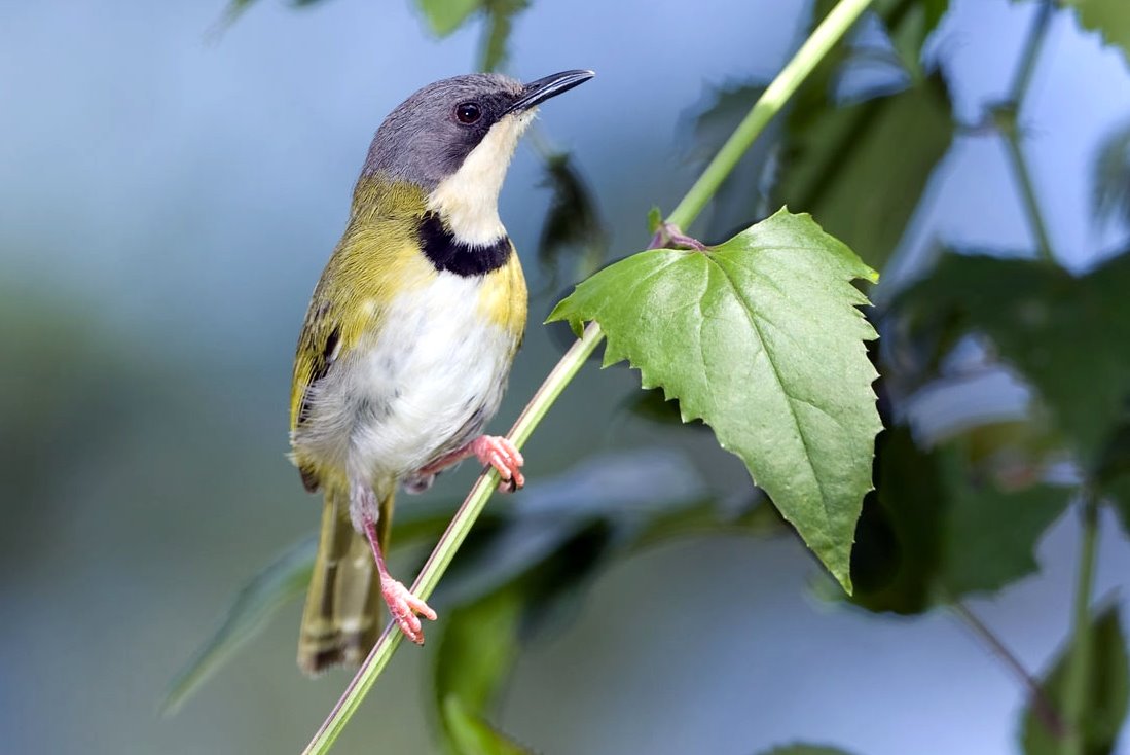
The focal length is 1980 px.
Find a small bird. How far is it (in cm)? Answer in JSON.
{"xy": [408, 342], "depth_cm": 38.2}
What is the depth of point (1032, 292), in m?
0.376
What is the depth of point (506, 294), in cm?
38.5
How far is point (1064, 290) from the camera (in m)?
0.373
